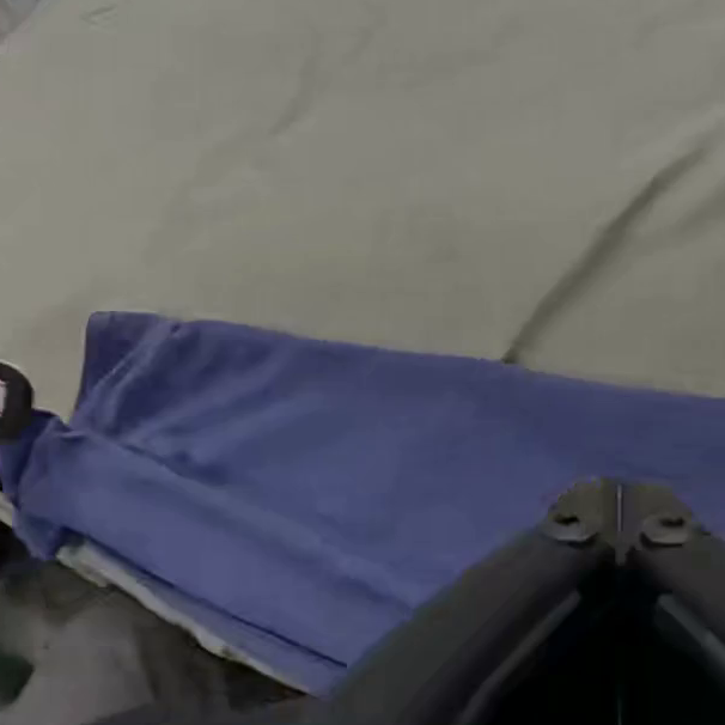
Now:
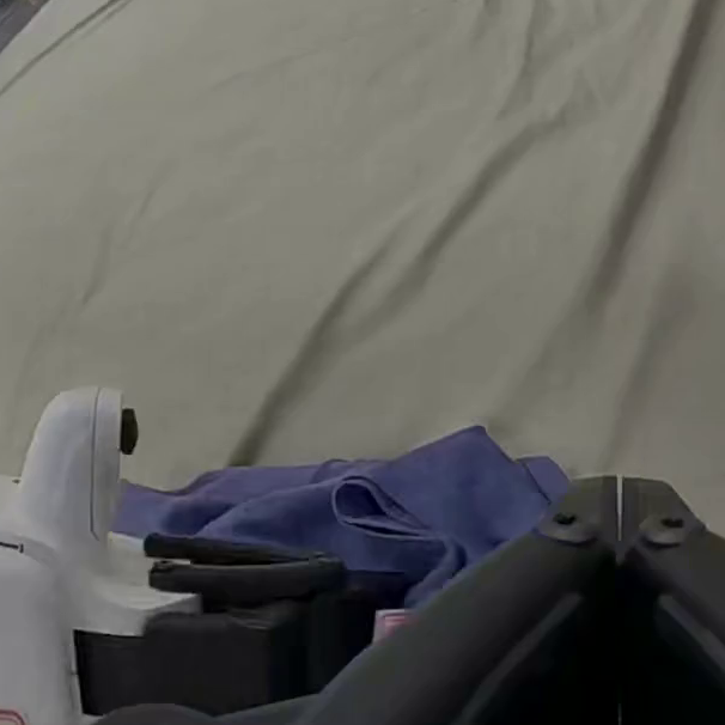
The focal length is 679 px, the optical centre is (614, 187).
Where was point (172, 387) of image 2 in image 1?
[400, 247]
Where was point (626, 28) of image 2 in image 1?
out of view
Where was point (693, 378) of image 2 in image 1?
out of view
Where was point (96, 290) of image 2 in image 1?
[300, 117]
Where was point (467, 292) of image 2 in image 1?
out of view
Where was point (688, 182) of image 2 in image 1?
out of view
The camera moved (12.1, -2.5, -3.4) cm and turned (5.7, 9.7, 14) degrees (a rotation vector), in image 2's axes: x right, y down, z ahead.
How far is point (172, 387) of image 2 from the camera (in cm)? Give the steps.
In image 1: (400, 247)
Lens distortion: too large to triangulate
Estimated depth: about 36.1 cm
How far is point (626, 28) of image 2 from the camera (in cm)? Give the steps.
In image 1: out of view, so can't triangulate
Estimated depth: about 50.2 cm
